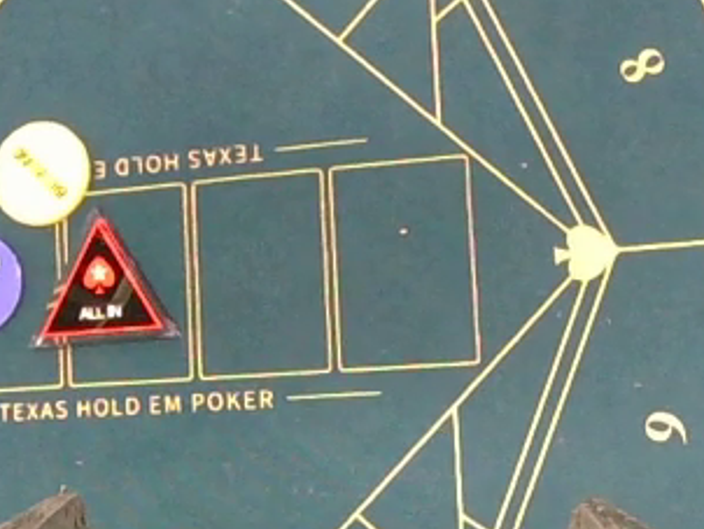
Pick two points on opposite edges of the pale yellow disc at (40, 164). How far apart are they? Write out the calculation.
Actual size ≈ 4.9 cm
Endpoints: (40, 122), (40, 224)
Apparent size = 224 − 122 = 102 px
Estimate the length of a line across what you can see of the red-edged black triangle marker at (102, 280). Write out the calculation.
Actual size ≈ 5.9 cm
Endpoints: (97, 210), (107, 338)
Apparent size = √((107 − 97)² + (338 − 210)²) = 128 px
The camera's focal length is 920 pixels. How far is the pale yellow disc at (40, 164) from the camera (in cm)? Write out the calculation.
Distance = focal length × actual size ÷ apparent size = 920 × 4.9 ÷ 102 = 44.2 cm
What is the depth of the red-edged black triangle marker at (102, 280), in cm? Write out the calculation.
Distance = focal length × actual size ÷ apparent size = 920 × 5.9 ÷ 128 = 42.4 cm
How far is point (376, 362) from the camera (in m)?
0.392
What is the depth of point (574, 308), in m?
0.375
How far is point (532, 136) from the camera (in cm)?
38.1
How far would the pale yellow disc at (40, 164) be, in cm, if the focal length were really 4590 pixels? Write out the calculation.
Distance = focal length × actual size ÷ apparent size = 4590 × 4.9 ÷ 102 = 220.5 cm
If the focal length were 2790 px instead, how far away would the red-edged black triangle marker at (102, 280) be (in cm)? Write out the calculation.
Distance = focal length × actual size ÷ apparent size = 2790 × 5.9 ÷ 128 = 128.6 cm
